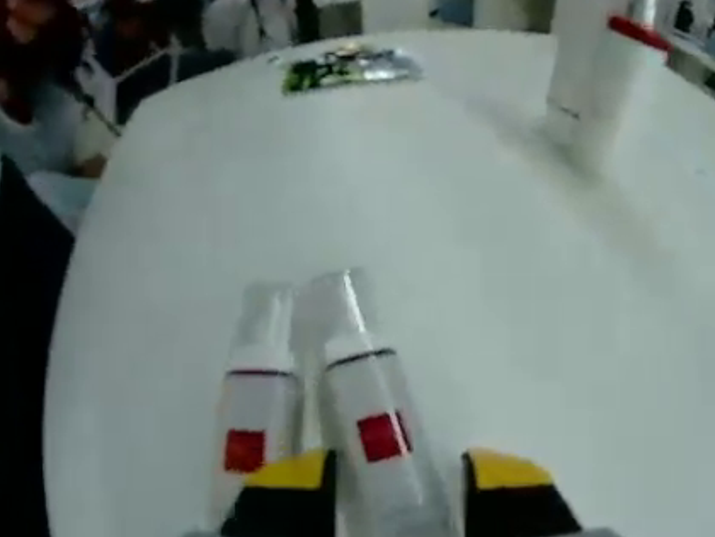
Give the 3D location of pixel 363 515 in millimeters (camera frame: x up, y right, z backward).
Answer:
(-91, 0, -109)

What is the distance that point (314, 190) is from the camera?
0.23 metres

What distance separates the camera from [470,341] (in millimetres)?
153

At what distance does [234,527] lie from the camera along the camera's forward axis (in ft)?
0.21

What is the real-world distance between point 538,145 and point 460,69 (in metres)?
0.19

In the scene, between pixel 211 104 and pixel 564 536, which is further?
pixel 211 104

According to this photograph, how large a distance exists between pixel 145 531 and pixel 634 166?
42.0 cm

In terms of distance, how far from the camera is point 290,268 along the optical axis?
0.626 feet

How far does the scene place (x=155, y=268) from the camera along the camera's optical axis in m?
0.20

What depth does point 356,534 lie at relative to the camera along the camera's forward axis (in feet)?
0.34

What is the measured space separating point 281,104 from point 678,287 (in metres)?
0.37

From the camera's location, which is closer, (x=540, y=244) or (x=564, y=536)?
(x=564, y=536)

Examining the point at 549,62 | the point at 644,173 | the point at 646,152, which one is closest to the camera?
the point at 644,173

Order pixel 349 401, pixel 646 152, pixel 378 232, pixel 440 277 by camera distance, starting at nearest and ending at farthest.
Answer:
pixel 349 401 → pixel 440 277 → pixel 378 232 → pixel 646 152

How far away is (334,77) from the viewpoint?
363 mm

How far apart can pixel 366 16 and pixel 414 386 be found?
203.8cm

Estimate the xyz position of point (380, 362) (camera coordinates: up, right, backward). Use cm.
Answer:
(-3.2, 0.8, -12.0)

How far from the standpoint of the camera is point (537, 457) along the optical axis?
0.12 metres

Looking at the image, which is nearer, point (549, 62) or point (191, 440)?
point (191, 440)

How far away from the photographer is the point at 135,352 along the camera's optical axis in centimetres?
16.6

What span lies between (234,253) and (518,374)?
166 mm

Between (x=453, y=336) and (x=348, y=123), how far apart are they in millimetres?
213

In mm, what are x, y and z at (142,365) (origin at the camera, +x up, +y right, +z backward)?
(-48, -117, -161)
